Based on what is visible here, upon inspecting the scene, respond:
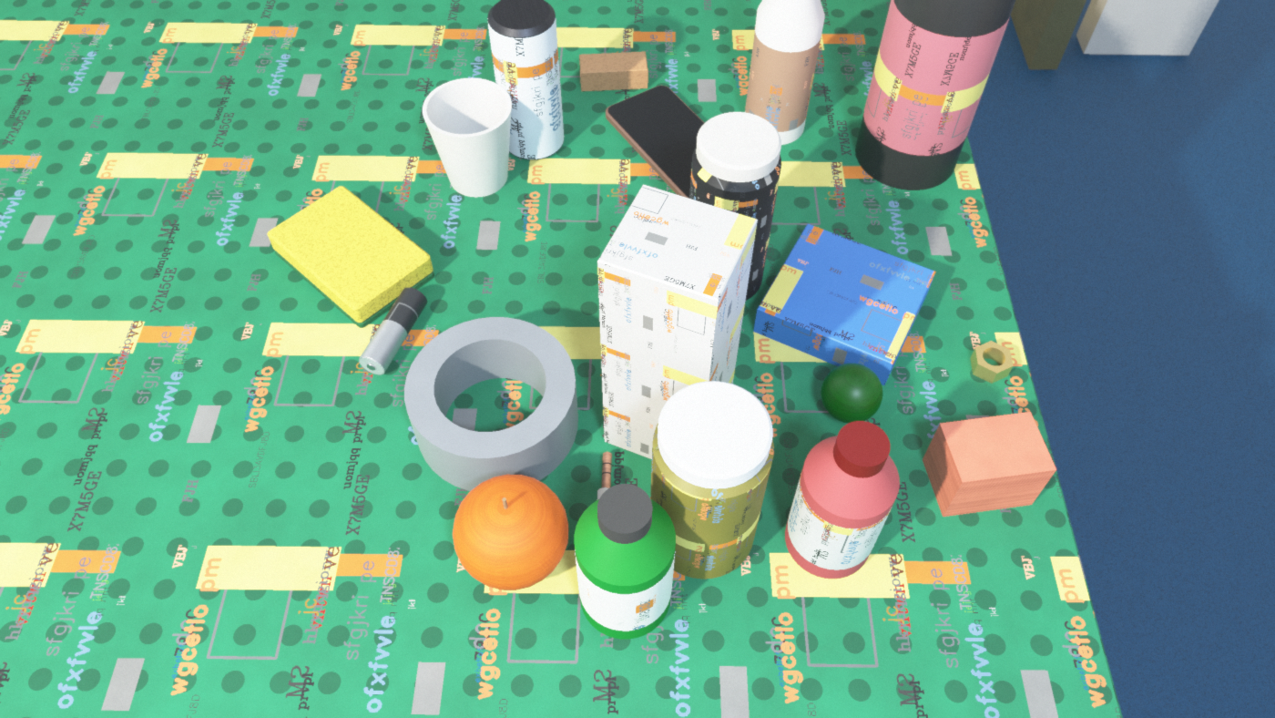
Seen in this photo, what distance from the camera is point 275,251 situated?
79.9 cm

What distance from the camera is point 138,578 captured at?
64.1cm

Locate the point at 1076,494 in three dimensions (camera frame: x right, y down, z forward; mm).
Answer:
(686, 211, 1552)

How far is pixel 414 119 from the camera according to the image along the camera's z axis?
0.898 m

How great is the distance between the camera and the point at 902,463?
0.695 metres

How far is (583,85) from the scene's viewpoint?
916 millimetres

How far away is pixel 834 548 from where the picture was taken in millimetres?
608

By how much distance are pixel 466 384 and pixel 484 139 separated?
200 mm

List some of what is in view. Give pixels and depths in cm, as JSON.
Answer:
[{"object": "phone", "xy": [659, 133], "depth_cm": 87.8}, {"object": "block", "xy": [987, 464], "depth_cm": 63.9}]

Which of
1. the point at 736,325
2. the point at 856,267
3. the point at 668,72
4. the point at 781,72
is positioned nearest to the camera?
the point at 736,325

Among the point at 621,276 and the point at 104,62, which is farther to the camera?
the point at 104,62

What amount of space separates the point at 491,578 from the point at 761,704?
18.0 cm

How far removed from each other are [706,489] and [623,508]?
47mm

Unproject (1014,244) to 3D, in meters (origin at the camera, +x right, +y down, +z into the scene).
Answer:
(0.706, -0.214, 1.857)

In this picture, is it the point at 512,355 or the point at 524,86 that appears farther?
the point at 524,86

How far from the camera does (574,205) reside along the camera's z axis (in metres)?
0.837

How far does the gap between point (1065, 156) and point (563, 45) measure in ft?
4.583

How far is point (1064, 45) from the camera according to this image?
209.7 centimetres
